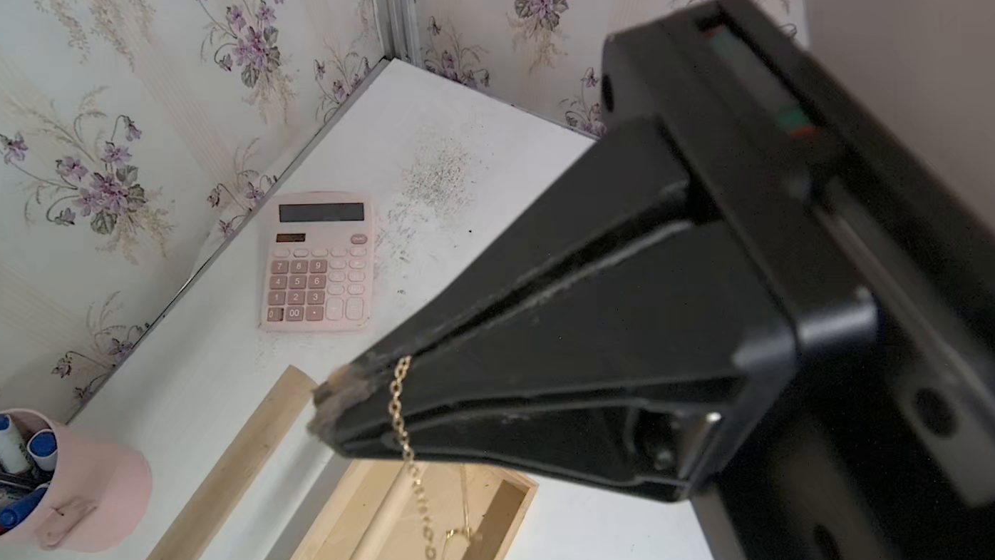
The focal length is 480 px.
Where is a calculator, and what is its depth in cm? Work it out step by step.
Position in the image: (319, 262)
Endpoints: (314, 332), (322, 191)
Size in pixels = sqrt((322 - 314)**2 + (332 - 191)**2) = 141 px
Physical size ~ 14.9 cm
Depth = focal length * physical size / size in pixels = 480 * 14.9 / 141 = 50.7 cm
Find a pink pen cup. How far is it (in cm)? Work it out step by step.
Position in the image: (91, 508)
Endpoints: (70, 550), (77, 431)
Size in pixels = sqrt((77 - 70)**2 + (550 - 431)**2) = 119 px
Physical size ~ 9.4 cm
Depth = focal length * physical size / size in pixels = 480 * 9.4 / 119 = 37.9 cm
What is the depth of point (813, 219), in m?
0.07
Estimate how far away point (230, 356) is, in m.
0.51
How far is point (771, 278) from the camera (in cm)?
6.8
